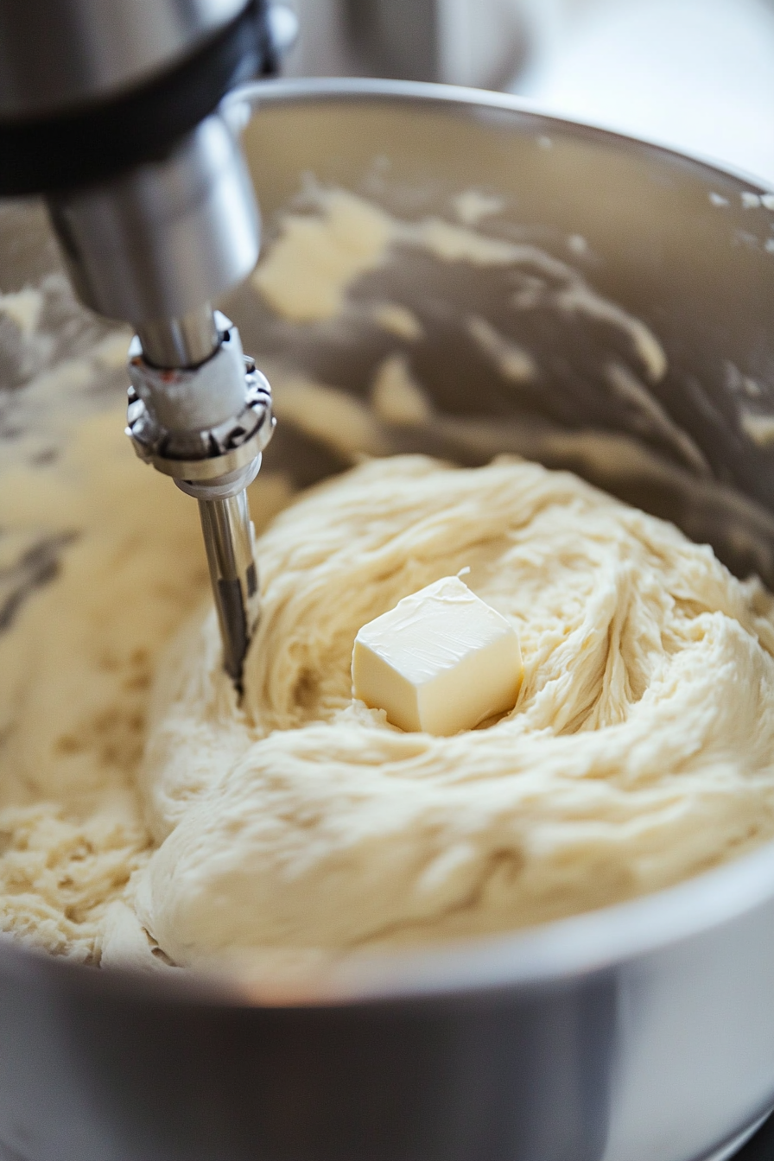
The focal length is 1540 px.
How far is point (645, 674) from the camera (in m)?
0.370
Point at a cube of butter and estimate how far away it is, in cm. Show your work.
Pixel: (438, 661)
Opposite edges: (352, 668), (520, 654)
Apparent span = √((520 − 352)² + (668 − 654)²) = 169 px
Actual span ≈ 3.9 cm
Distance from the camera = focal length × actual span / apparent span = 1540 × 3.9 / 169 = 35.5 cm
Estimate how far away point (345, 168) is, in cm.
42.7
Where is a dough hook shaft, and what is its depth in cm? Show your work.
Pixel: (231, 574)
Opposite edges: (226, 500), (240, 688)
Apparent span = √((240 − 226)² + (688 − 500)²) = 189 px
Actual span ≈ 4.6 cm
Distance from the camera = focal length × actual span / apparent span = 1540 × 4.6 / 189 = 37.5 cm
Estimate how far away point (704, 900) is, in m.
0.248
